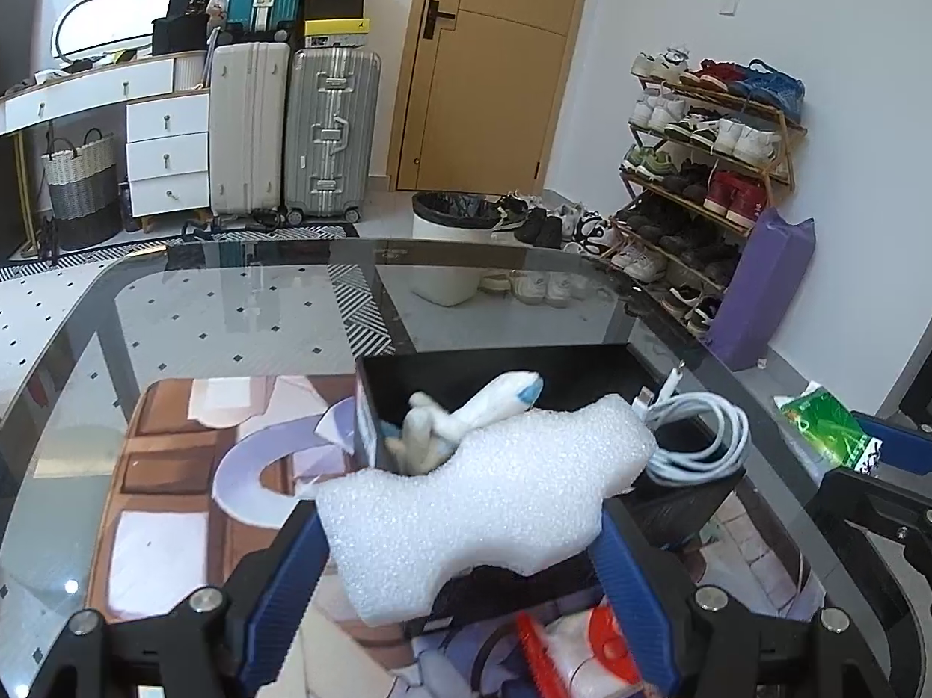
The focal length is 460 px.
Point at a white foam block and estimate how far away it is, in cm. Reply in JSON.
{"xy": [520, 495], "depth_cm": 10.9}
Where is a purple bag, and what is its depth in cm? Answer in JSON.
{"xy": [777, 255], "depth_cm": 111.1}
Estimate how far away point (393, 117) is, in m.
2.023
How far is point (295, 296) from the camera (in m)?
0.417
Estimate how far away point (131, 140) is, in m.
1.230
